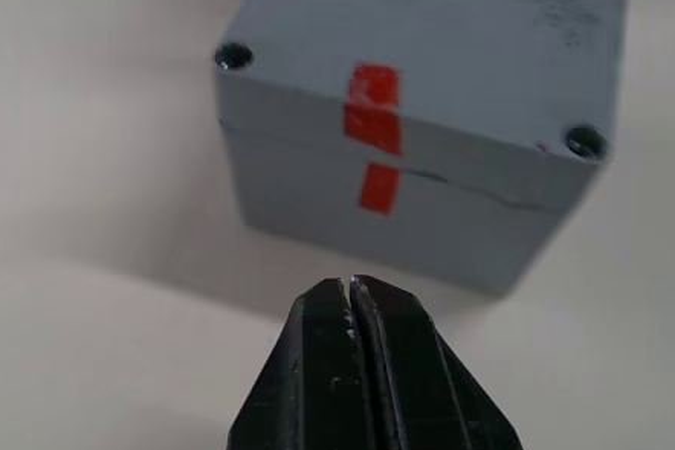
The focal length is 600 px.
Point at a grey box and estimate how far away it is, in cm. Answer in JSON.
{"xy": [457, 212], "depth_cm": 12.5}
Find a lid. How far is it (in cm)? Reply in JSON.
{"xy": [457, 22], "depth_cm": 11.6}
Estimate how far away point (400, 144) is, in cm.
11.4
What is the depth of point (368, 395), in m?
0.066
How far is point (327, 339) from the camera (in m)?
0.072
